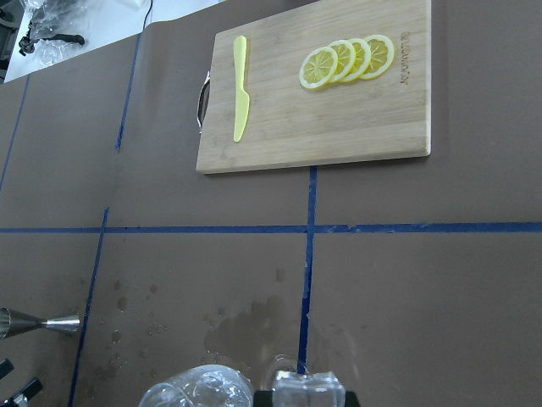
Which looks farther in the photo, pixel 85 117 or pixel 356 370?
pixel 85 117

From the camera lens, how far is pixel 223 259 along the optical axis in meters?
0.545

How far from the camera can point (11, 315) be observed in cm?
57.5

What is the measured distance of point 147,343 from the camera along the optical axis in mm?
575

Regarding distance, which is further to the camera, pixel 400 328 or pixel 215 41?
pixel 215 41

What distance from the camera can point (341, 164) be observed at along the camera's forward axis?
491 mm

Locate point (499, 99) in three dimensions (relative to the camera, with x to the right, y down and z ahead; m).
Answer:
(0.242, -0.109, 0.417)

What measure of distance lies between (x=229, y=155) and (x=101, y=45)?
0.712 m

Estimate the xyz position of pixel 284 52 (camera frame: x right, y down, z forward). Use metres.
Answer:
(0.017, -0.215, 0.561)

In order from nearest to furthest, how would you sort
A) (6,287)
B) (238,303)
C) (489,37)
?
(489,37), (238,303), (6,287)

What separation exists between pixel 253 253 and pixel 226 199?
9.6cm

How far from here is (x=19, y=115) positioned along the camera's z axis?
0.959 m

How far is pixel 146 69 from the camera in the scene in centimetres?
74.2

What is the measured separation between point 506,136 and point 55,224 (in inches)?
30.27

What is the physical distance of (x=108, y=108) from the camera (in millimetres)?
773

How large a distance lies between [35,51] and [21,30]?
17.6 cm

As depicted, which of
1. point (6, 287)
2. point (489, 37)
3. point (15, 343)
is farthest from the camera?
point (6, 287)

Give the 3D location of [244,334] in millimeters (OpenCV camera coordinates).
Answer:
(-35, 169, 500)

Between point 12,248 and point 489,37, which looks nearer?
point 489,37

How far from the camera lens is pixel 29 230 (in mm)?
810

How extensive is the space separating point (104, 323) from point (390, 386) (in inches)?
17.91

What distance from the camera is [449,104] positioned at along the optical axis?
44.2 centimetres

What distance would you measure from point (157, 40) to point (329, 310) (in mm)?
593
